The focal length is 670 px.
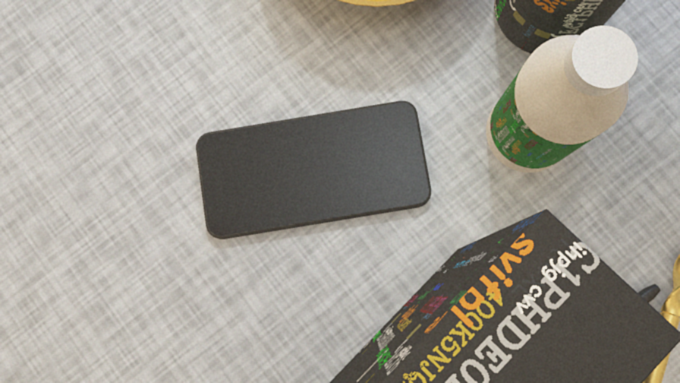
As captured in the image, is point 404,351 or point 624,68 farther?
point 624,68

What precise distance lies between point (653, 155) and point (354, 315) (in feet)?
0.744

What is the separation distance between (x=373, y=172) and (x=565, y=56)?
0.509 ft

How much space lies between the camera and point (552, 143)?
365mm

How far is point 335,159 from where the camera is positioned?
0.445m

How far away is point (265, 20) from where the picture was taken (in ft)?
1.543

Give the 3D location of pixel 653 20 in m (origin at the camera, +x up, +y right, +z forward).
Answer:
(0.118, 0.217, 0.461)

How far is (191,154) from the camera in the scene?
45.8 cm

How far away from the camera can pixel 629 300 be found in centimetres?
22.1

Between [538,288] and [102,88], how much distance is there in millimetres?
353

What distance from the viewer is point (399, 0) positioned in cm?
41.9

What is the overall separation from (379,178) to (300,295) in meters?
0.093

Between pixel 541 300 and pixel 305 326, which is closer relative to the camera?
pixel 541 300

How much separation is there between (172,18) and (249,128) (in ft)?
0.331

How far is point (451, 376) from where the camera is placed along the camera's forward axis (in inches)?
8.62

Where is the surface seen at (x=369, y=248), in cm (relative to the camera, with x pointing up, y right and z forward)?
(-3.8, 2.0, 44.4)

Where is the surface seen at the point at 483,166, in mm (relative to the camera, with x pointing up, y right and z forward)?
(17, 97, 450)

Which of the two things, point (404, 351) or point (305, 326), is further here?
point (305, 326)

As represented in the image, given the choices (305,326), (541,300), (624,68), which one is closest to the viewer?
(541,300)

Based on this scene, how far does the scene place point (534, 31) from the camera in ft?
1.388

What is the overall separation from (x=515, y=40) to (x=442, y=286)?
0.699 feet

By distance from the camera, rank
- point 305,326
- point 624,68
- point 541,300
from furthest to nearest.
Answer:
point 305,326 > point 624,68 > point 541,300

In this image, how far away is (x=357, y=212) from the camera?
440mm
